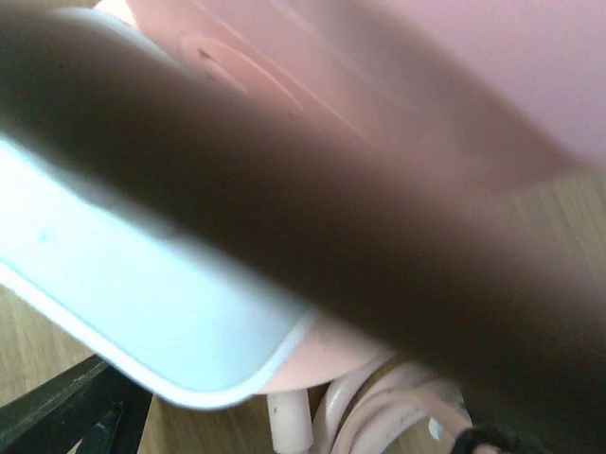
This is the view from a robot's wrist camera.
* **3D dist point (393, 80) to point (319, 410):** 10.4 cm
* **more distant of point (499, 38) / point (133, 423):** point (499, 38)
* **measured depth of point (276, 411):** 10.5 cm
* **lens-to-point (590, 309) distance:** 12.1 cm
* **depth to point (217, 437):** 10.5 cm
* **point (319, 410) camera range:** 10.8 cm
* **Euclidean point (499, 38)–point (590, 309):** 9.6 cm
* **point (393, 80) observed depth:** 11.9 cm
